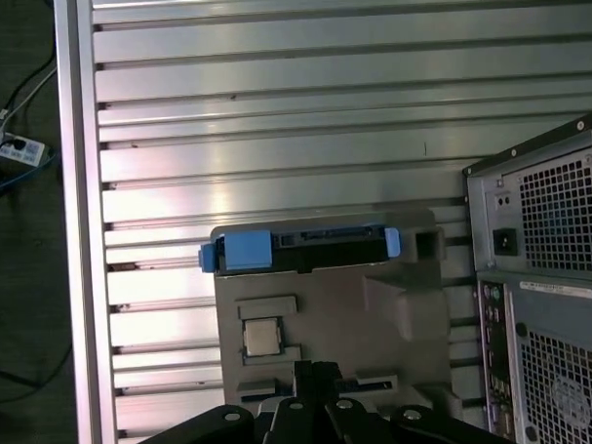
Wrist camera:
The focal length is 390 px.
Comparing how far point [552, 374] and the slatted metal bench at pixel [272, 90] are from the camera, the nearer is point [552, 374].
Comparing how far point [408, 268] and point [402, 327] are from the camera, the nearer is point [402, 327].
Seen from the camera, point [275, 342] lies at a depth of 354 mm.
